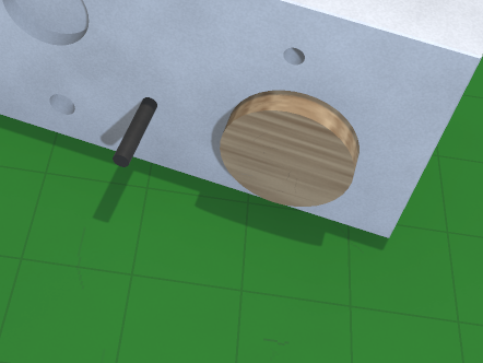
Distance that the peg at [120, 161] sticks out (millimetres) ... 26
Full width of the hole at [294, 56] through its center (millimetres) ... 6
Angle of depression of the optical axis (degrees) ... 51
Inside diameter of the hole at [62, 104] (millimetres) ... 9
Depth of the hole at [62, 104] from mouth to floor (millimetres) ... 5
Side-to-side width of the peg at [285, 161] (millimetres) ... 42
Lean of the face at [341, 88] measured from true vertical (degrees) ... 0
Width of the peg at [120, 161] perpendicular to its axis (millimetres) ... 5
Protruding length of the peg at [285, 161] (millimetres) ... 9
